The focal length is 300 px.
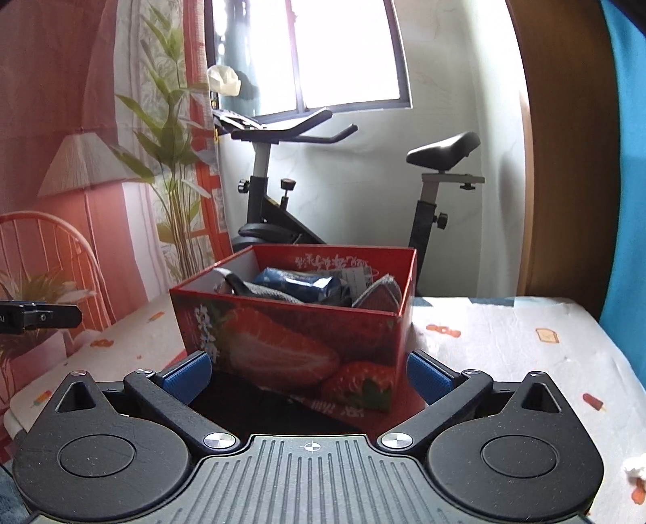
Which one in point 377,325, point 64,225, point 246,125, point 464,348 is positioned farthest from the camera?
point 246,125

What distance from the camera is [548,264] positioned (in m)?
0.511

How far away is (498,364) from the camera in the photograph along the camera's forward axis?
13.77 inches

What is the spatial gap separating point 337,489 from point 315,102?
4.915ft

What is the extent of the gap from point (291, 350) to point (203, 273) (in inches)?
8.26

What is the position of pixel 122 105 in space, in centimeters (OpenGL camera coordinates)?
(-44.7, 42.0, -52.5)

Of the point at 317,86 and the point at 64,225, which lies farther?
the point at 317,86

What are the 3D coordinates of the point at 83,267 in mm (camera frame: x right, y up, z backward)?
(-473, 27, -498)

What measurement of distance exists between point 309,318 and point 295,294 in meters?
0.142

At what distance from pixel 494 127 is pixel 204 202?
37.34 inches

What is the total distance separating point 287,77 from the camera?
123.9 cm

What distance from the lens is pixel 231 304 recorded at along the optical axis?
1.117 ft

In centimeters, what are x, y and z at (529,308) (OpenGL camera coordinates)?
(42.5, -5.3, -46.8)

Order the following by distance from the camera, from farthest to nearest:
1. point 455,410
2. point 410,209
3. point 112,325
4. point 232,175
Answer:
point 232,175
point 410,209
point 112,325
point 455,410

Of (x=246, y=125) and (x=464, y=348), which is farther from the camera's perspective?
(x=246, y=125)

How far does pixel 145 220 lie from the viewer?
26.09 inches

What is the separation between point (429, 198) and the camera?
852mm

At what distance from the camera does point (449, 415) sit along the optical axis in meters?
0.069

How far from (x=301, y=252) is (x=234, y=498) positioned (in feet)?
1.643

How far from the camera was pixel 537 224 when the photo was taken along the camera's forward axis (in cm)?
49.6

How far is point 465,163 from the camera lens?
994 mm

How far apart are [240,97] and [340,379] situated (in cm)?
154.1

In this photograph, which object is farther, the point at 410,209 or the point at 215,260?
the point at 410,209
